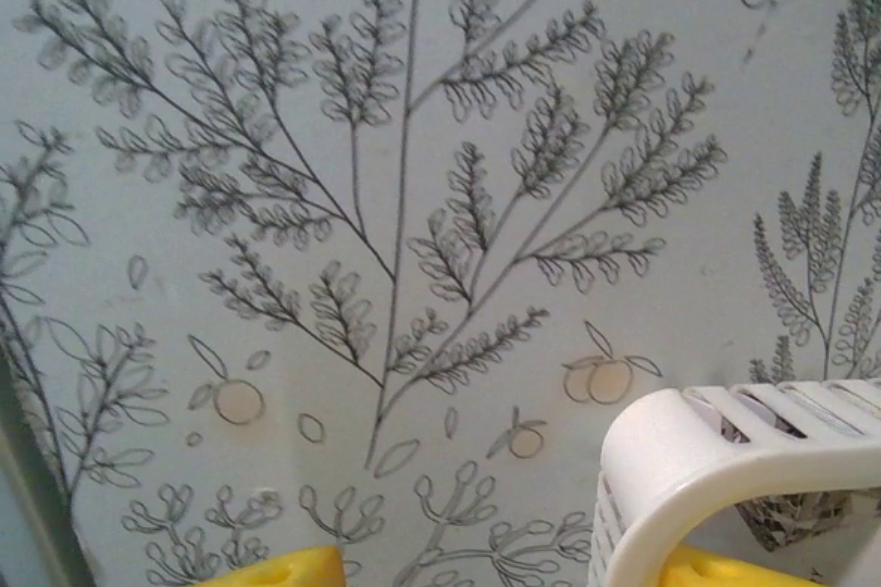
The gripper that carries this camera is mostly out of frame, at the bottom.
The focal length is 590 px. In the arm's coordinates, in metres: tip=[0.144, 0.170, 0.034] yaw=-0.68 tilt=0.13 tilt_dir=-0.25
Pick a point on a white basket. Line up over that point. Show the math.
White basket: pixel (689, 454)
Where the gripper would land: (471, 478)
Error right in the picture ~ 0.031 m
Error up in the picture ~ 0.020 m
Picture right, in the arm's axes = (cos(yaw), sin(yaw)) = (cos(-0.68), sin(-0.68)) = (0.778, -0.629)
Picture up, in the arm's axes = (-sin(yaw), cos(yaw)) = (0.629, 0.778)
Move = error right * picture right + error up * picture up = 0.031 * (0.778, -0.629) + 0.020 * (0.629, 0.778) = (0.037, -0.004) m
Target = tip + move = (0.144, 0.170) + (0.037, -0.004) = (0.181, 0.166) m
Length of the move = sqrt(0.037**2 + (-0.004)**2) = 0.037 m
Already lined up (within 0.02 m)? 0.037 >= 0.02, so no
